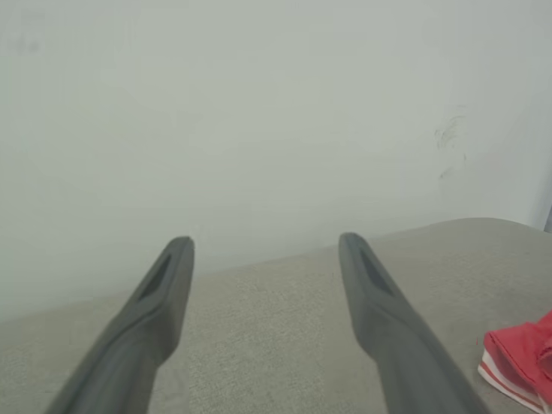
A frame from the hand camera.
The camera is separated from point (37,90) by 447 millimeters.
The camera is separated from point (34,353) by 310 millimeters.
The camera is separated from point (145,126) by 512 millimeters.
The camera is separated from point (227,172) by 586 millimeters.
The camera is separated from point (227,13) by 516 millimeters.
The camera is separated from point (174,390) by 265 millimeters.
